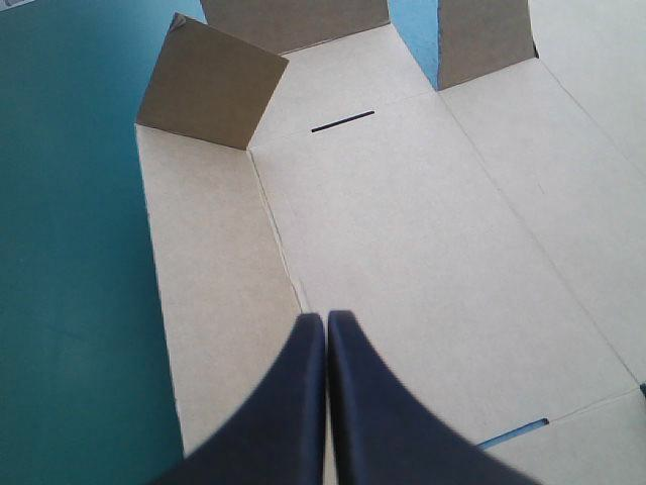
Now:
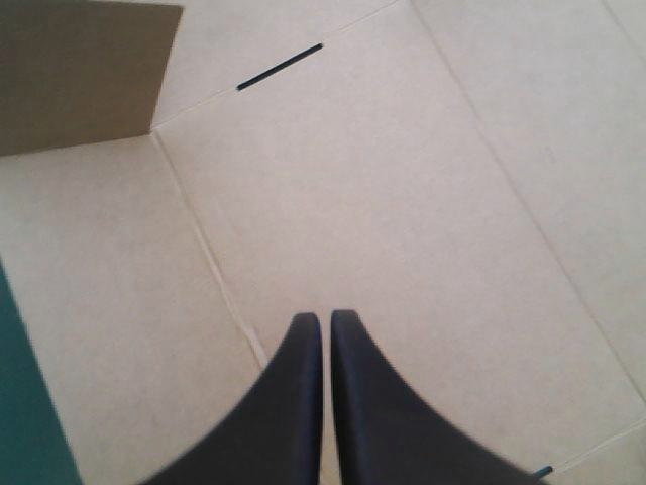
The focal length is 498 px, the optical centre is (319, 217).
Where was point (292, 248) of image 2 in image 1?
[336, 231]
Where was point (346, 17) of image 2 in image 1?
[393, 98]
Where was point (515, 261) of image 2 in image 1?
[514, 256]
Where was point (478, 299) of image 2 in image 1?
[484, 280]
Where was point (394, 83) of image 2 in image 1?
[424, 137]
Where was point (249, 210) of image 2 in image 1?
[307, 204]
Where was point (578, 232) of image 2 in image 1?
[565, 242]
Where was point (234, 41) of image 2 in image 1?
[313, 105]
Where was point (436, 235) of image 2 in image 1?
[451, 233]
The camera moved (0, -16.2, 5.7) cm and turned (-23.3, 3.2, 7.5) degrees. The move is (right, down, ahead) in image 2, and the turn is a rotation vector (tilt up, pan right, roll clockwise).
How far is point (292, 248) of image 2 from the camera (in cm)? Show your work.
Match in image 1: (336, 231)
Lens distortion: small
Without the rotation = (336, 231) rotated by (23.3, -3.2, -7.5) degrees = (296, 19)
Shift in y = 19 - 248 = -229 px
Pixels from centre = 19 - 217 = -198 px
Depth = (focal length · move down - pixels from centre · move ahead) / shift = (498 · (-16.2) - (-198) · 5.7) / (-229) = (-8067.6 - (-1128.6)) / (-229) = -6939 / (-229) = 30.3 cm
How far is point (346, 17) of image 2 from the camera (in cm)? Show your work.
Match in image 1: (393, 98)
Lens distortion: small
Without the rotation = (393, 98) rotated by (23.3, -3.2, -7.5) degrees = (343, -162)
Shift in y = -162 - 17 = -179 px
Pixels from centre = -162 - 217 = -379 px
Depth = (focal length · move down - pixels from centre · move ahead) / shift = (498 · (-16.2) - (-379) · 5.7) / (-179) = (-8067.6 - (-2160.3)) / (-179) = -5907.3 / (-179) = 33.0 cm
